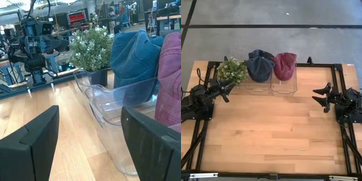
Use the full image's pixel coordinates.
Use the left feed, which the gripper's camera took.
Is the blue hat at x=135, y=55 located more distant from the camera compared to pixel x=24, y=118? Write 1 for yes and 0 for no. 0
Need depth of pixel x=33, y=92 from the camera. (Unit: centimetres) 69.8
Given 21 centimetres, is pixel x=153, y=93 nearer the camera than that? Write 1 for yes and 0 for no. 0
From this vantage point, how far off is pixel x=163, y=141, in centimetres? 6.6
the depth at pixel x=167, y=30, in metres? 3.780
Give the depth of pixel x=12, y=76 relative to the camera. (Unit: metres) 2.030
